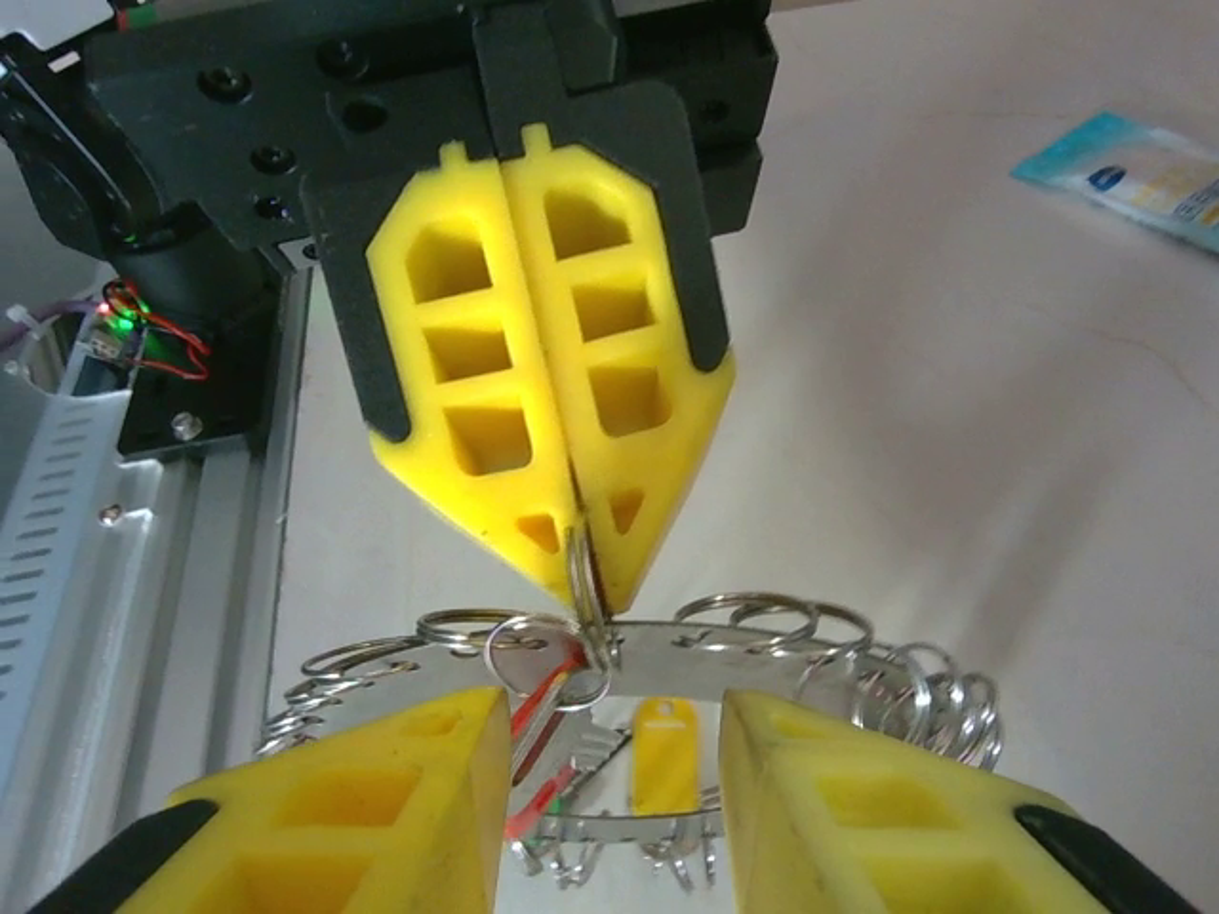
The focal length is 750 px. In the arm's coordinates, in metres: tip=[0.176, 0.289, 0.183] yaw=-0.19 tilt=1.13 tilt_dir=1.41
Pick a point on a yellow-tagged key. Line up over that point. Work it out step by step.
Yellow-tagged key: at (667, 722)
Going straight down, the gripper lands at: (642, 907)
Error right in the picture: about 0.010 m
Error up in the picture: about 0.055 m
Picture right, in the arm's axes = (cos(yaw), sin(yaw)) = (cos(-0.19), sin(-0.19)) = (0.982, -0.189)
Picture up, in the arm's axes = (-sin(yaw), cos(yaw)) = (0.189, 0.982)
Move = error right * picture right + error up * picture up = 0.010 * (0.982, -0.189) + 0.055 * (0.189, 0.982) = (0.020, 0.052) m
Target = tip + move = (0.176, 0.289) + (0.020, 0.052) = (0.196, 0.341) m
Distance to move = sqrt(0.020^2 + 0.052^2) = 0.056 m
Lined up to begin with (within 0.02 m)? 0.056 >= 0.02, so no
